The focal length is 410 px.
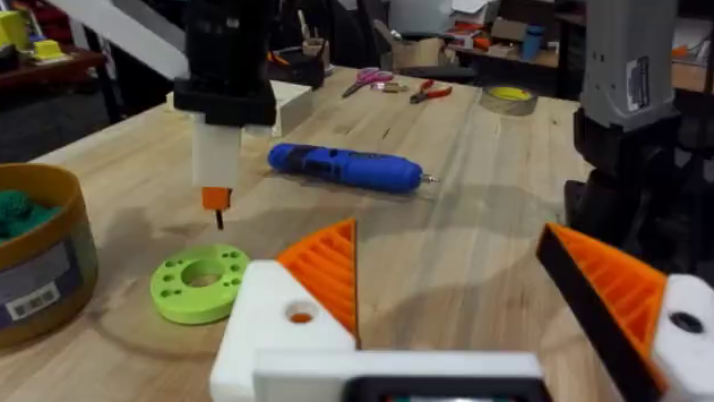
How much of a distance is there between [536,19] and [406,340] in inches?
76.81

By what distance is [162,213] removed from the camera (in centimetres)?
47.7

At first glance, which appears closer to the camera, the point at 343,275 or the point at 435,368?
the point at 435,368

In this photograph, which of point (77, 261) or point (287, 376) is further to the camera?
point (77, 261)

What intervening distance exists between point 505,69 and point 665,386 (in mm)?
1959

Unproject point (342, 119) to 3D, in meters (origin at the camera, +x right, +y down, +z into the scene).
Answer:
(-0.026, -0.146, 0.739)

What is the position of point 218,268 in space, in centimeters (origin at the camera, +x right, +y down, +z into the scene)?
(-13.1, 6.4, 38.9)

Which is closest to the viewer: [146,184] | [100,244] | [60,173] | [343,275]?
[343,275]

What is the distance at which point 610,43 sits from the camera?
1.158 ft

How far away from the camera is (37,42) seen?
1333 millimetres

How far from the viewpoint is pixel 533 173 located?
59.7 cm

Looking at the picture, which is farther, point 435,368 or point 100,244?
point 100,244

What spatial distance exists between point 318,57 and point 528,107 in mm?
431

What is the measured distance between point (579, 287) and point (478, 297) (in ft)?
0.742

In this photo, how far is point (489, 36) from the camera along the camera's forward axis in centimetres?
192.7

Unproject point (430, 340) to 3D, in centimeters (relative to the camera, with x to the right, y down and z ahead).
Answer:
(6.2, 11.7, 34.5)

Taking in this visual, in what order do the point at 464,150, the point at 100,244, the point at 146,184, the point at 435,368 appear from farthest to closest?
the point at 464,150, the point at 146,184, the point at 100,244, the point at 435,368

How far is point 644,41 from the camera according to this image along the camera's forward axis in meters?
0.348

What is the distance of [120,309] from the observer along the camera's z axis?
1.165 ft

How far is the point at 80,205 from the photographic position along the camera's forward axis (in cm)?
33.0

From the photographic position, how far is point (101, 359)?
1.029 feet

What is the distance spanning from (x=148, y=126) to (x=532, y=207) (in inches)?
23.78

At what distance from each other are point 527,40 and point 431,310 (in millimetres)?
1768
